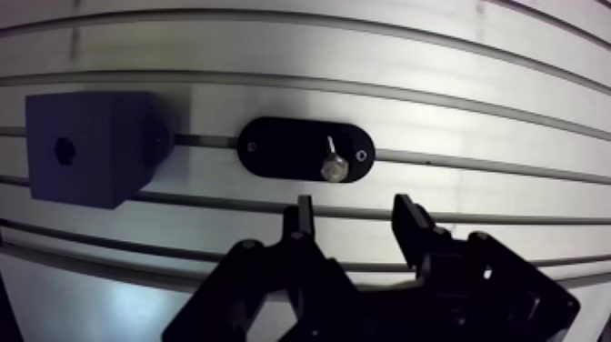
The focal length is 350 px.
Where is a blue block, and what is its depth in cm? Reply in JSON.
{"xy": [85, 145], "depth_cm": 19.4}
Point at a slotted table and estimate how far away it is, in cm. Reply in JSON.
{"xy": [472, 109], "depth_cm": 26.8}
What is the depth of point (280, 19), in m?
0.25
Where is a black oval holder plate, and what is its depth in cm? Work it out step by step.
Position in the image: (305, 150)
Endpoints: (235, 144), (376, 155)
Size in the image = √((376 − 235)² + (155 − 144)²) = 141 px
Real size ≈ 10.6 cm
Depth = focal length × real size ÷ size in the image = 350 × 10.6 ÷ 141 = 26.3 cm
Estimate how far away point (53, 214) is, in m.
0.28
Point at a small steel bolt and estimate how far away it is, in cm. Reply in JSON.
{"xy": [334, 165], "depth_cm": 21.7}
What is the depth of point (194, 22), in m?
0.24
